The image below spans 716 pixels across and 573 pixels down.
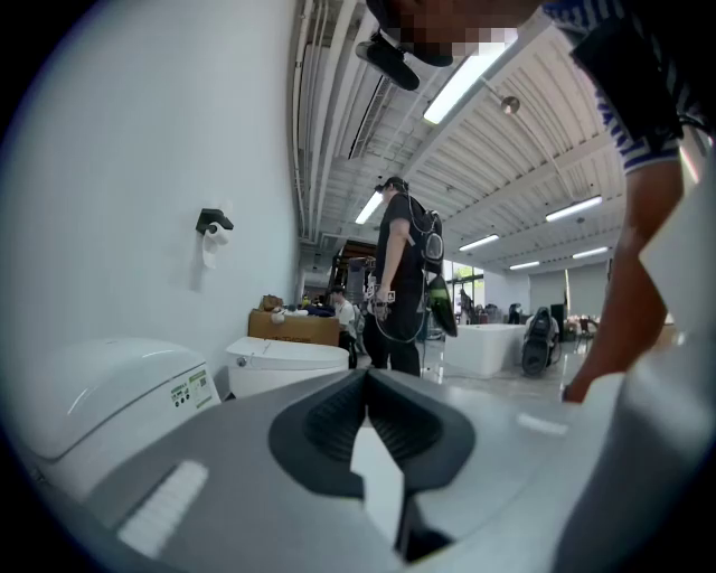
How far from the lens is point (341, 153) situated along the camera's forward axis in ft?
5.956

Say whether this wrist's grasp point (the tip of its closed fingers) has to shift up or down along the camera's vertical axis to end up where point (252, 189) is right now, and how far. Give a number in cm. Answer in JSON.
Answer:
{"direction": "up", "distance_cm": 77.6}

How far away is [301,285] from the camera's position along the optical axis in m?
4.082

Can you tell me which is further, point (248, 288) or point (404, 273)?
point (248, 288)

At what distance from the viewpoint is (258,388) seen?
0.689m

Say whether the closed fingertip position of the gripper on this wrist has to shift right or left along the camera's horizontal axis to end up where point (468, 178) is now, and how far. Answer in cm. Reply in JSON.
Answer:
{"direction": "right", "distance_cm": 173.4}

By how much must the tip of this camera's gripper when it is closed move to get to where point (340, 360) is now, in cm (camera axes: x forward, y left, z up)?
(80.3, 13.0, -35.7)

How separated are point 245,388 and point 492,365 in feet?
8.775

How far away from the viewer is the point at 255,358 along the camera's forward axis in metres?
0.697

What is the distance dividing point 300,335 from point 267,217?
119.4 cm

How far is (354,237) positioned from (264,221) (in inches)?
111.73

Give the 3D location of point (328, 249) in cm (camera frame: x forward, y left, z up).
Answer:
(439.9, 90.4, 106.3)

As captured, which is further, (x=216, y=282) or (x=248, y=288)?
(x=248, y=288)

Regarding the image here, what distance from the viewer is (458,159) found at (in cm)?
191.2

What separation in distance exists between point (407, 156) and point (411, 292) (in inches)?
85.54

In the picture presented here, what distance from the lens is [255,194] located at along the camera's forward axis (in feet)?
3.549

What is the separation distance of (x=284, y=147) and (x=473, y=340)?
3323mm

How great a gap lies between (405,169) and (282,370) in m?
2.785

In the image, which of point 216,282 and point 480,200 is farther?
point 480,200

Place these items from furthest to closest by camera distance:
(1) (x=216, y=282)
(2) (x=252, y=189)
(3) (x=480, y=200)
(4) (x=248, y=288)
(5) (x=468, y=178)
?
(3) (x=480, y=200)
(5) (x=468, y=178)
(4) (x=248, y=288)
(2) (x=252, y=189)
(1) (x=216, y=282)

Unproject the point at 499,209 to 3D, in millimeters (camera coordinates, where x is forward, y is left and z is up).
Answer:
(2730, -2819, 1626)

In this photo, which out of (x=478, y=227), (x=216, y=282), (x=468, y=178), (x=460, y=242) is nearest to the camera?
(x=216, y=282)

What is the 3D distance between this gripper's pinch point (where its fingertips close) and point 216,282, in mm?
1047

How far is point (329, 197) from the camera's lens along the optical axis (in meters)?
2.999

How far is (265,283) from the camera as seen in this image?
1757 millimetres

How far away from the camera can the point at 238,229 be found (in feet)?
3.101

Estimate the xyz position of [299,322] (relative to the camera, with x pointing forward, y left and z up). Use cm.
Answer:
(142.8, 55.6, -30.2)
